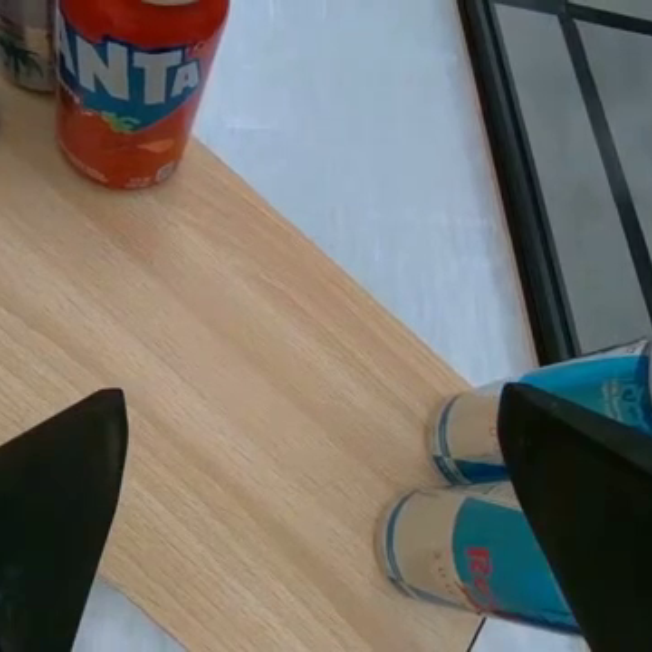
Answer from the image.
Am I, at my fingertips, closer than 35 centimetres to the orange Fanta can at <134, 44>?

Yes

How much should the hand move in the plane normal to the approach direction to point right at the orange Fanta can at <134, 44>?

Left by 5.4 centimetres, then up by 7.6 centimetres

